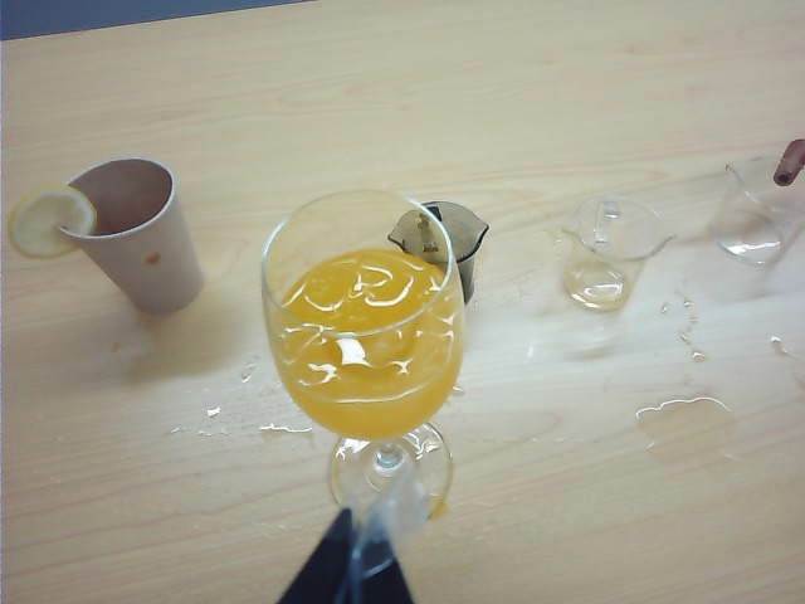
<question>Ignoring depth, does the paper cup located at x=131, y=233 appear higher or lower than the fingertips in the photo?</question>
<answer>higher</answer>
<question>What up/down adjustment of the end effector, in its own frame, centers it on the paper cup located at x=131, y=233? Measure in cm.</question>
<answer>down 5.2</answer>
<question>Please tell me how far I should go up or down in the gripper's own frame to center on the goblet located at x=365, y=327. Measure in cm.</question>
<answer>down 3.3</answer>
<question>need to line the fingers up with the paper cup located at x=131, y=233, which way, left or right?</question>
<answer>left</answer>
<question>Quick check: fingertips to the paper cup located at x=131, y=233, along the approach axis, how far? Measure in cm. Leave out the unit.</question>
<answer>25.8</answer>
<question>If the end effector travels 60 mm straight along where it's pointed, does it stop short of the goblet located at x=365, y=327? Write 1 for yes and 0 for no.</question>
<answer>1</answer>
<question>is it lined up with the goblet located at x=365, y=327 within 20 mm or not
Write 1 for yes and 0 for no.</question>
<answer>0</answer>
